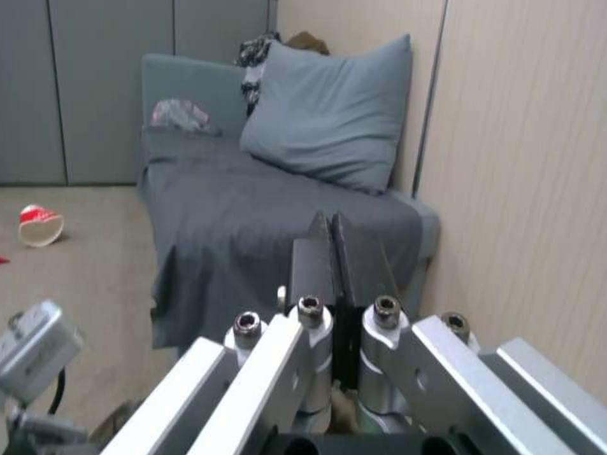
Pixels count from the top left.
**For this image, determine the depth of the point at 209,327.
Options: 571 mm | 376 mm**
571 mm

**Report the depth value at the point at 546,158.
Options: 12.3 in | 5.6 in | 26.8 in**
26.8 in

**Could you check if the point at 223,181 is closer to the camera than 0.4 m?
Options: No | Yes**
No

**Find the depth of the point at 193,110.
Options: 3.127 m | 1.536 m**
1.536 m

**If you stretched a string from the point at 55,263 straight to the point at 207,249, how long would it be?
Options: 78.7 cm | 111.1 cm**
78.7 cm

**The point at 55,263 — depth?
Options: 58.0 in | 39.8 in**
39.8 in

